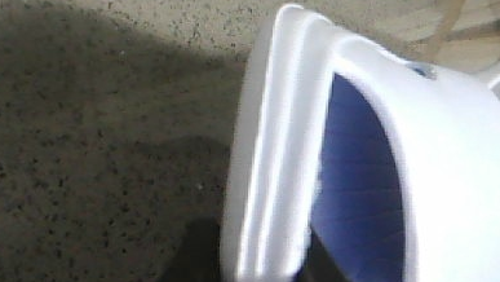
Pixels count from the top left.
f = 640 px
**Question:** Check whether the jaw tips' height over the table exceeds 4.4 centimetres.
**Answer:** Yes.

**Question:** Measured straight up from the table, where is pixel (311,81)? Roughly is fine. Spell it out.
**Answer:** Eleven centimetres.

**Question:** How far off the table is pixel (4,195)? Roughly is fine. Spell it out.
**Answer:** Zero centimetres.

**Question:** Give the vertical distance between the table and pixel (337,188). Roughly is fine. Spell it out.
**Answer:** Eight centimetres.

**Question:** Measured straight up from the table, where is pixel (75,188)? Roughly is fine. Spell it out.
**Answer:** Zero centimetres.

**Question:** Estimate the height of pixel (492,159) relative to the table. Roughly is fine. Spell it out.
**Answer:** Thirteen centimetres.

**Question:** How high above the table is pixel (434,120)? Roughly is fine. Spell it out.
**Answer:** Twelve centimetres.

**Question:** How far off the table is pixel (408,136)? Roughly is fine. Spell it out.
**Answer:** Twelve centimetres.

